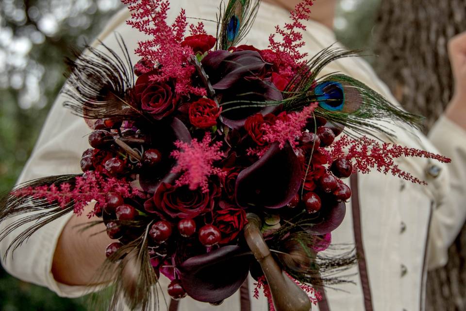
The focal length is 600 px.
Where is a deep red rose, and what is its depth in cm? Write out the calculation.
Pixel: (184, 200)
Edges: (154, 199), (213, 201)
Apparent span = √((213 - 154)² + (201 - 199)²) = 59 px
True span ≈ 5.1 cm
Distance = focal length × true span / apparent span = 600 × 5.1 / 59 = 51.9 cm
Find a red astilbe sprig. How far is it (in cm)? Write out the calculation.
Pixel: (80, 192)
Edges: (12, 195), (137, 190)
Apparent span = √((137 - 12)² + (195 - 190)²) = 125 px
True span ≈ 10.7 cm
Distance = focal length × true span / apparent span = 600 × 10.7 / 125 = 51.4 cm
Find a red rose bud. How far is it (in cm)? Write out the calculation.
Pixel: (230, 223)
Edges: (222, 243), (236, 208)
Apparent span = √((236 - 222)² + (243 - 208)²) = 38 px
True span ≈ 3.3 cm
Distance = focal length × true span / apparent span = 600 × 3.3 / 38 = 52.1 cm
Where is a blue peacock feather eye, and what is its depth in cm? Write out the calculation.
Pixel: (330, 95)
Edges: (319, 83), (342, 109)
Apparent span = √((342 - 319)² + (109 - 83)²) = 35 px
True span ≈ 3.3 cm
Distance = focal length × true span / apparent span = 600 × 3.3 / 35 = 56.6 cm
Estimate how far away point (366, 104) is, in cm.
57.0
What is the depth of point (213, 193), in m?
0.515
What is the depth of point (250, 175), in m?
0.513
